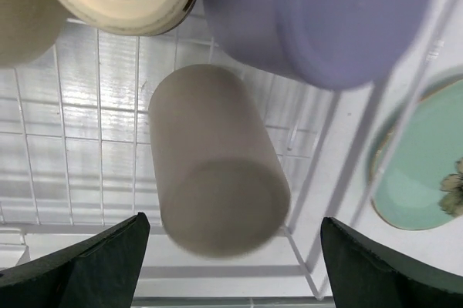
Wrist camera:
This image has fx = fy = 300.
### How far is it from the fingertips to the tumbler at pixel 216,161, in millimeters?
38

